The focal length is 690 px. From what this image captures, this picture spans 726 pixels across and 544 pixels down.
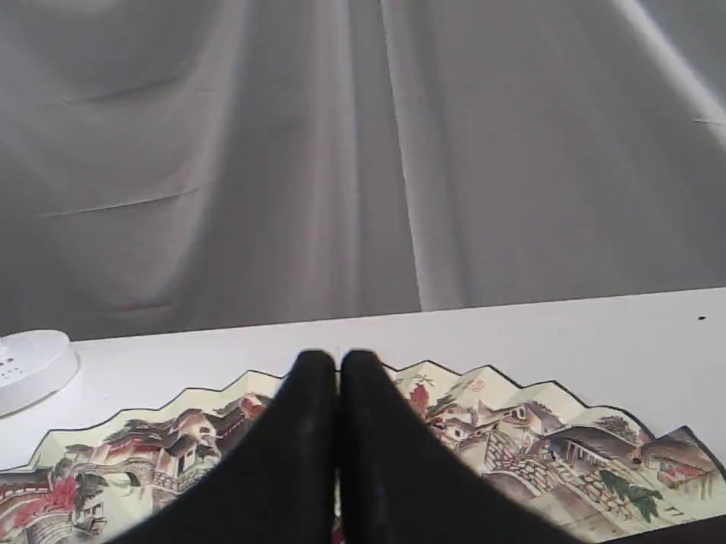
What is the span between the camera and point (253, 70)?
47.22 inches

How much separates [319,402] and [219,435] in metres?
0.498

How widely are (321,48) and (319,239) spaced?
35.0 centimetres

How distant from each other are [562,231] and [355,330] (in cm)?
58.0

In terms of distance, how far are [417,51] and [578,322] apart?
2.121ft

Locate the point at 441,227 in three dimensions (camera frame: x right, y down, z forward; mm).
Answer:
(140, -80, 1246)

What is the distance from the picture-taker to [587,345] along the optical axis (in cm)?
60.1

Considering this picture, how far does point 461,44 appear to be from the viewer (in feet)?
3.613

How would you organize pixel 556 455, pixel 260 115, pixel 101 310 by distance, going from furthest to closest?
pixel 101 310, pixel 260 115, pixel 556 455

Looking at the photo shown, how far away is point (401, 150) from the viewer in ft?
3.925

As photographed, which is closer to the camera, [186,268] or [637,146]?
[637,146]

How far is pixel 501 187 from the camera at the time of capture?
3.842 feet

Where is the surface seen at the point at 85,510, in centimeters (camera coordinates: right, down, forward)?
(-20.1, 17.2, 50.6)

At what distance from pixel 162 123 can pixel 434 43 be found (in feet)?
1.823

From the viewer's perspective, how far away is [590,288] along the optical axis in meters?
1.180

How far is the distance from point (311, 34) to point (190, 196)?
0.418m

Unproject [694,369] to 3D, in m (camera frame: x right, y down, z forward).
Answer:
(0.250, 0.073, 0.544)

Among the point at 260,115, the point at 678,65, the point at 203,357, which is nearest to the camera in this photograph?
the point at 203,357

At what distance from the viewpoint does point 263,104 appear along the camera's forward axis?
1.219 m

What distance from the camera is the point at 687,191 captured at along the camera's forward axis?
41.40 inches

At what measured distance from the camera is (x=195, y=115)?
50.54 inches

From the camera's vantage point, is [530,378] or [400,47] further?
[400,47]

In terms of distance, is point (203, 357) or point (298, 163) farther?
point (298, 163)
